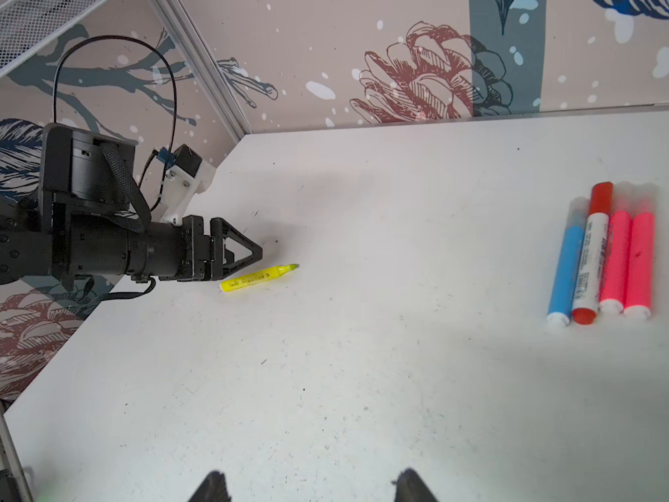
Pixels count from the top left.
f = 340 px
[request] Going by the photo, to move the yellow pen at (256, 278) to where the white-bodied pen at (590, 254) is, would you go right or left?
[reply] Right.
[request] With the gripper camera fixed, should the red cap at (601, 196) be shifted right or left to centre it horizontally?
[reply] Left.
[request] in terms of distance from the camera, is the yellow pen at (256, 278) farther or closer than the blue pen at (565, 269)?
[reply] Farther.
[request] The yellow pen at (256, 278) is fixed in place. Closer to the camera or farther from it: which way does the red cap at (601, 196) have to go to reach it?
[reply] Farther.
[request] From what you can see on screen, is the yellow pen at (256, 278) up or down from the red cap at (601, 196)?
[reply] Down.
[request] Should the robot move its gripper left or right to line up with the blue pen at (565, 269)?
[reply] Right.
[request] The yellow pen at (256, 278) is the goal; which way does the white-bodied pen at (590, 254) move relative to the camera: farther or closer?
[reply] Farther.
